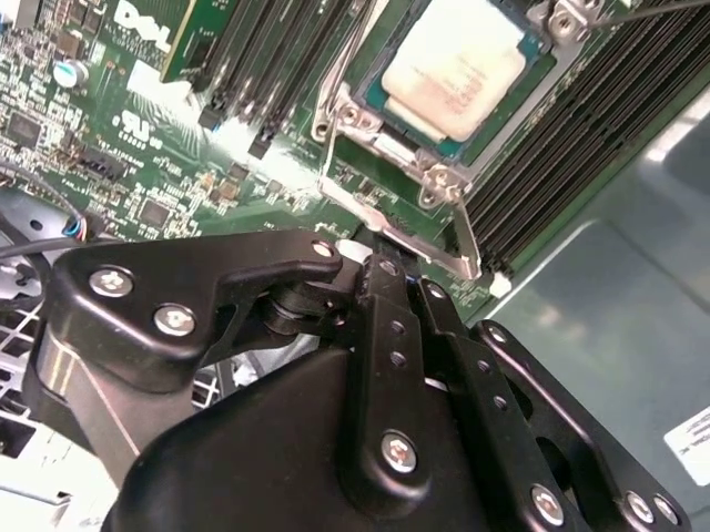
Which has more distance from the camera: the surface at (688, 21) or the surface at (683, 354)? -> the surface at (688, 21)
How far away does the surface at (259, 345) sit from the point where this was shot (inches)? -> 4.1 in
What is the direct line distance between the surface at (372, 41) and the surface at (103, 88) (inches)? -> 4.1 in
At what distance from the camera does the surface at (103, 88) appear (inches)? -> 6.7 in
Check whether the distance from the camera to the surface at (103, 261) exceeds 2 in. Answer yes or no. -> yes
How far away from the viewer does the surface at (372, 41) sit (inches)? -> 6.3 in
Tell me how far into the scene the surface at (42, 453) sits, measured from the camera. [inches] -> 7.1 in
